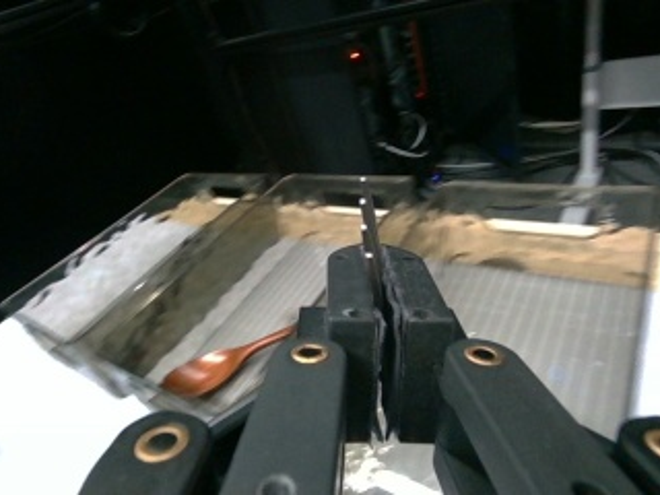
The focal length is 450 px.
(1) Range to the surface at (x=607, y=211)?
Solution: Its depth is about 32.2 centimetres.
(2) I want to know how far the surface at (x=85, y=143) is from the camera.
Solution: Close to 103.8 centimetres.
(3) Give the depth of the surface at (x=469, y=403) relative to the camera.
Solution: 6.0 centimetres, roughly.
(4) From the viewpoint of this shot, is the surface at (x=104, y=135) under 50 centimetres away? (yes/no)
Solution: No.
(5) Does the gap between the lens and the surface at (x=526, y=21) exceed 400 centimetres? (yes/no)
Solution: No.
